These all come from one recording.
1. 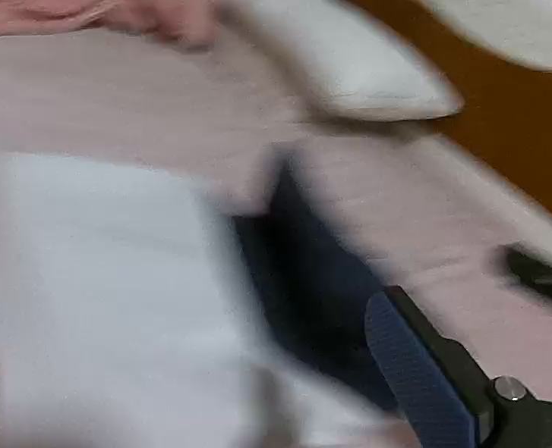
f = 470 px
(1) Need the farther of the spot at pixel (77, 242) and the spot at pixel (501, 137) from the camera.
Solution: The spot at pixel (501, 137).
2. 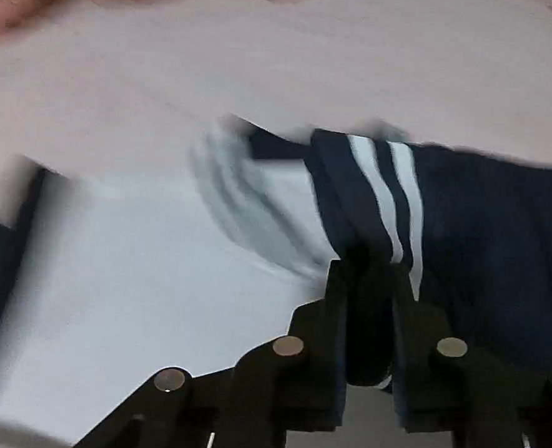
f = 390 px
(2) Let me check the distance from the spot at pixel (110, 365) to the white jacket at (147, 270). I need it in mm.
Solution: About 74 millimeters.
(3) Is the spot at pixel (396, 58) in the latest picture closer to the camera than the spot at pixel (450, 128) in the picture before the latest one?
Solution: Yes.
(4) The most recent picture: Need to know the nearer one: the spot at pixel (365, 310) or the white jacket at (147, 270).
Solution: The spot at pixel (365, 310).
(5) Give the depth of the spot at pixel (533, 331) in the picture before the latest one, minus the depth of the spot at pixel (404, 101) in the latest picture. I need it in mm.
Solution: 204 millimeters.
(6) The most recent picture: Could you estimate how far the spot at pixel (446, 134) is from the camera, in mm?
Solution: About 329 millimeters.
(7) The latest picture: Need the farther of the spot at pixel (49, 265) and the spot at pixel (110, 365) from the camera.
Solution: The spot at pixel (49, 265).
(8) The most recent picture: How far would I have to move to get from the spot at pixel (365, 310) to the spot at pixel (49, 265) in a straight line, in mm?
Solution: About 258 millimeters.
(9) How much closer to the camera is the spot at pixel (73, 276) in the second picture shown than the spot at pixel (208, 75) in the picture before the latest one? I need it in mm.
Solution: 754 millimeters.
